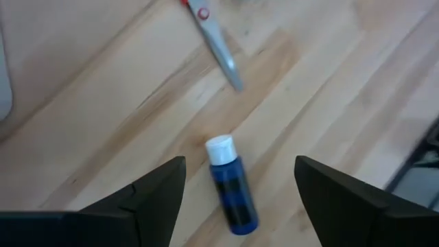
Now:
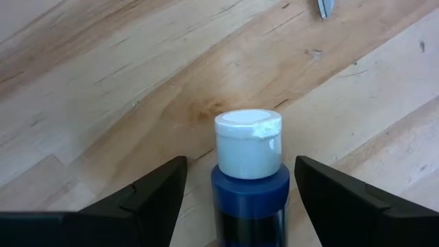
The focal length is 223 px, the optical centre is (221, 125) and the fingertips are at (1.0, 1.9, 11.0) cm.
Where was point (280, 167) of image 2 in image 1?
[237, 156]
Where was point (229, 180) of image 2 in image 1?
[216, 167]
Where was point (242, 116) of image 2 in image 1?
[216, 139]
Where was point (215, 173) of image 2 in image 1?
[210, 167]
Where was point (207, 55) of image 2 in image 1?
[193, 118]
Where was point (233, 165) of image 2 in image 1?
[217, 160]
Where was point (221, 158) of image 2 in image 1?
[212, 159]
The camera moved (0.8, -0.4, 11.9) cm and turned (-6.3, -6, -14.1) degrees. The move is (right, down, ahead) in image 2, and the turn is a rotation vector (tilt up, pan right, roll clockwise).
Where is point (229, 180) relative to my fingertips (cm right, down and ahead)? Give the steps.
Same point in image 1: (216, 167)
Lens distortion: small
Corrected for the turn = (216, 167) rotated by (6.3, 6, 14.1) degrees = (232, 143)
Shift in y = 143 - 180 = -37 px
Pixels from centre = 143 - 125 = 18 px
Depth = (focal length * move down - pixels from centre * move ahead) / shift = (223 * (-0.4) - 18 * 11.9) / (-37) = (-89.2 - 214.2) / (-37) = -303.4 / (-37) = 8.2 cm
Right of the camera = (x - centre x) * depth / focal length = (229 - 221) * 8.2 / 223 = 0.3 cm
Down from the camera = (y - centre y) * depth / focal length = (180 - 125) * 8.2 / 223 = 2.0 cm
From the fingertips = (right, down, depth) - fingertips = (0.3, 2.0, 8.2) - (1.0, 1.9, 11.0) = (-0.7, 0.1, -2.8) cm
Between the fingers? maybe
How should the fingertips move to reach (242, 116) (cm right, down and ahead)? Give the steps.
Same point in image 1: (216, 139)
Lens distortion: small
Corrected for the turn = (216, 139) rotated by (6.3, 6, 14.1) degrees = (239, 116)
Shift in x = 239 - 242 = -3 px, too small to triangulate
Depth ~ 9.0 cm
Right of the camera = (x - centre x) * depth / focal length = (242 - 221) * 9.0 / 223 = 0.8 cm
Down from the camera = (y - centre y) * depth / focal length = (116 - 125) * 9.0 / 223 = -0.4 cm
From the fingertips = (right, down, depth) - fingertips = (0.8, -0.4, 9.0) - (1.0, 1.9, 11.0) = (-0.2, -2.3, -2.0) cm
Between the fingers? no
